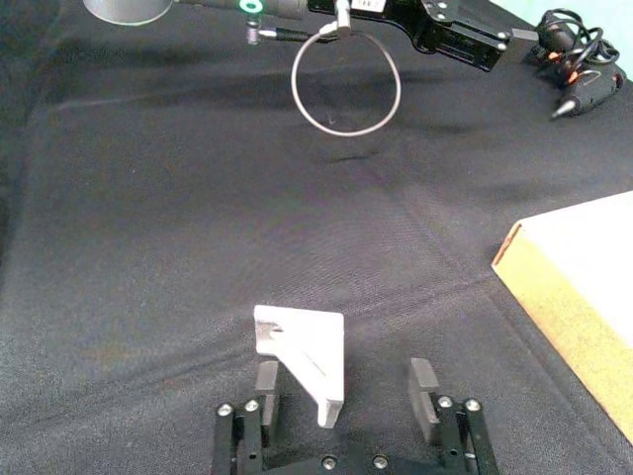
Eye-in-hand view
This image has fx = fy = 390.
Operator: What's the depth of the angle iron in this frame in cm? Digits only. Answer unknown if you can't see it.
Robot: 17.3
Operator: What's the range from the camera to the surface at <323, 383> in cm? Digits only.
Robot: 15.5
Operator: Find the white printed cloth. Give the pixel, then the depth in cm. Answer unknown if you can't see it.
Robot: unknown
